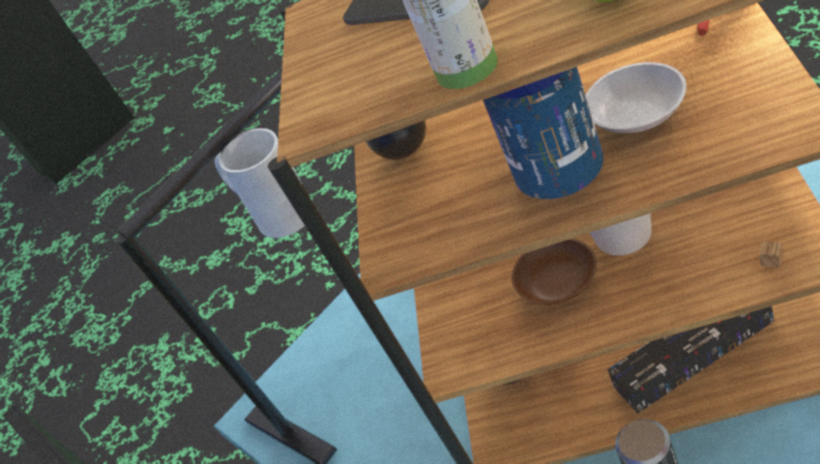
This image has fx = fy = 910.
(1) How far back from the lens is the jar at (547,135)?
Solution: 78.1 cm.
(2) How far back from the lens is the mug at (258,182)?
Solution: 100.7 cm.
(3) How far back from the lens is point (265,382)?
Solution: 131.8 cm.
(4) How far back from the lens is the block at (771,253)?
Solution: 90.2 cm.
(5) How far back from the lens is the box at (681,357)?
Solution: 103.7 cm.
